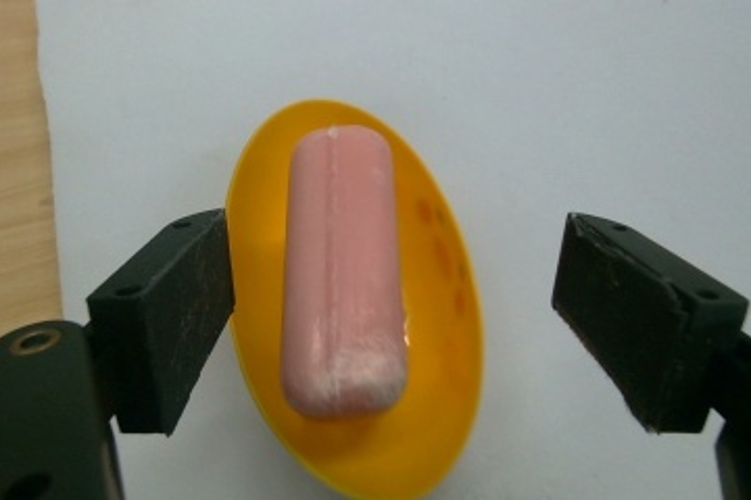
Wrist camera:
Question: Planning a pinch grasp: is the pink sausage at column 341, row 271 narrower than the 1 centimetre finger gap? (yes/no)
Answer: no

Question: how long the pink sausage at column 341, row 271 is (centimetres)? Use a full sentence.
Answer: Along its longest axis, the pink sausage at column 341, row 271 measures 7.9 centimetres.

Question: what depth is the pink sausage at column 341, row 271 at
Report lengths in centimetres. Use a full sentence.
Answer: Relative to the camera, the pink sausage at column 341, row 271 sits at a depth of 11.5 centimetres.

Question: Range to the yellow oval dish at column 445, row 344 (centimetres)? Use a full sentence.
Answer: The camera sees the yellow oval dish at column 445, row 344 at a depth of 13.9 centimetres.

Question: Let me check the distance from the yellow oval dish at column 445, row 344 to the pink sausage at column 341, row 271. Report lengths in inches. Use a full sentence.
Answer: The distance separating the yellow oval dish at column 445, row 344 and the pink sausage at column 341, row 271 is roughly 1.8 inches.

